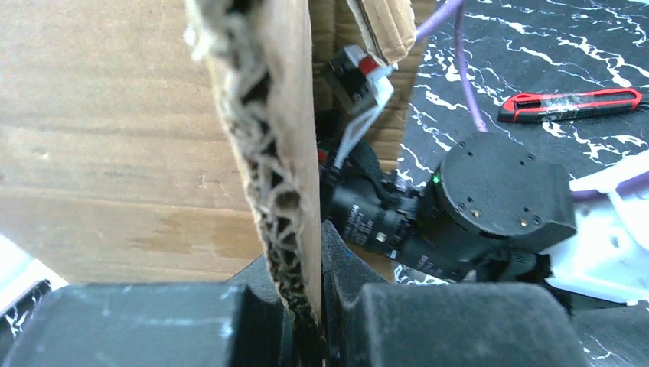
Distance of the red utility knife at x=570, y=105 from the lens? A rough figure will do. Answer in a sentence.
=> Seen from the camera, the red utility knife at x=570, y=105 lies at a depth of 16 in.
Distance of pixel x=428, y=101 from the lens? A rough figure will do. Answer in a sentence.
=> Seen from the camera, pixel x=428, y=101 lies at a depth of 19 in.
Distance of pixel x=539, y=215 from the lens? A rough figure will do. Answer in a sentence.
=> Seen from the camera, pixel x=539, y=215 lies at a depth of 6 in.
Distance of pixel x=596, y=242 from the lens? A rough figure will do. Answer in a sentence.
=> Seen from the camera, pixel x=596, y=242 lies at a depth of 7 in.
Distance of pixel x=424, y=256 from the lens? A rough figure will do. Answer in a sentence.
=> Seen from the camera, pixel x=424, y=256 lies at a depth of 9 in.
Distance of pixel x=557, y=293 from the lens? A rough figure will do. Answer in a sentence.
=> Seen from the camera, pixel x=557, y=293 lies at a depth of 8 in.
